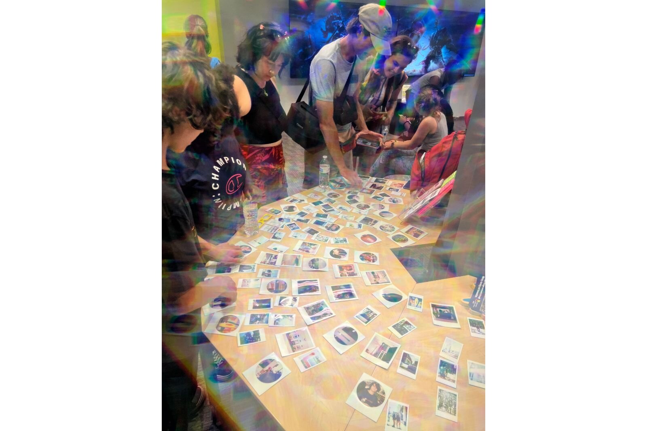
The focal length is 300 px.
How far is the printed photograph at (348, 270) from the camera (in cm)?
99.2
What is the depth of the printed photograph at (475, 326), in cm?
80.6
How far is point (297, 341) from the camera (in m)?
0.73
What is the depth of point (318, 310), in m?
0.83
